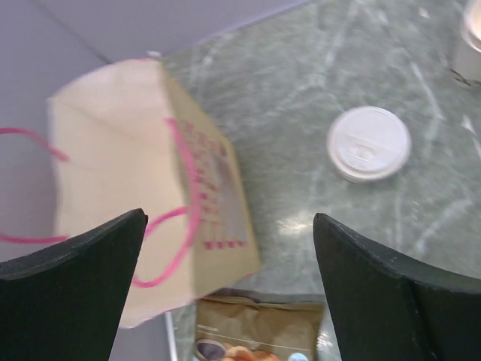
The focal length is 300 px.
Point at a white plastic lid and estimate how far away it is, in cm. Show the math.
Location: (368, 138)
Edge pixels: (361, 106), (376, 179)
Span in pixels = √((376 - 361)² + (179 - 106)²) = 75 px
Real span ≈ 8.8 cm
Distance from the camera = focal length · real span / span in pixels = 300 · 8.8 / 75 = 35.2 cm
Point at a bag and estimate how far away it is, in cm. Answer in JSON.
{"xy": [199, 226], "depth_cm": 24.9}
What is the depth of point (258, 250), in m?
0.47
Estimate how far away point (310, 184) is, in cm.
46.6
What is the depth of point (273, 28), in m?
0.54
